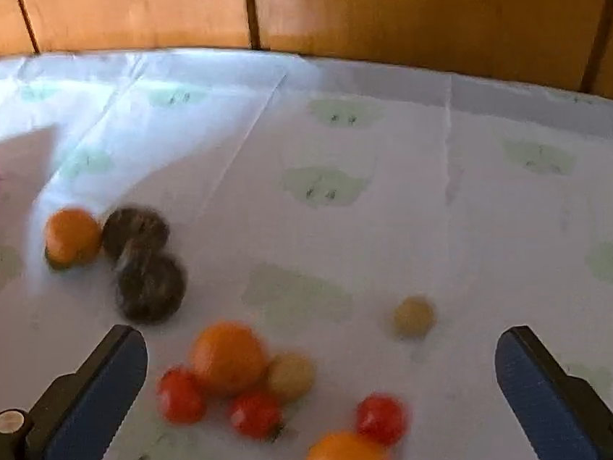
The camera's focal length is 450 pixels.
1. Measure the width of the tan round fruit at pixel <291, 374> from the image. Report lengths in cm.
2.5 centimetres wide.
2. Checking: how far is the tan round fruit at pixel <291, 374> from my camera right now (cm)?
Its depth is about 21.3 centimetres.
